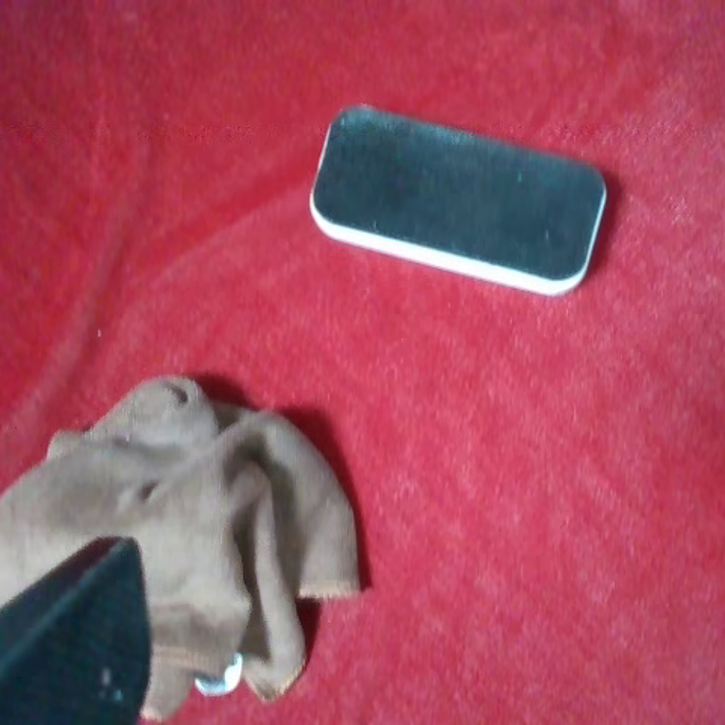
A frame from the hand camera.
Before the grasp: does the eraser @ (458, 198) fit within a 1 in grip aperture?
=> No
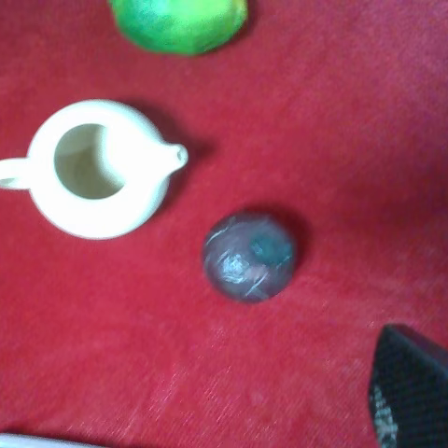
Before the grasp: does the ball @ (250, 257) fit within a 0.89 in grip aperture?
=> No
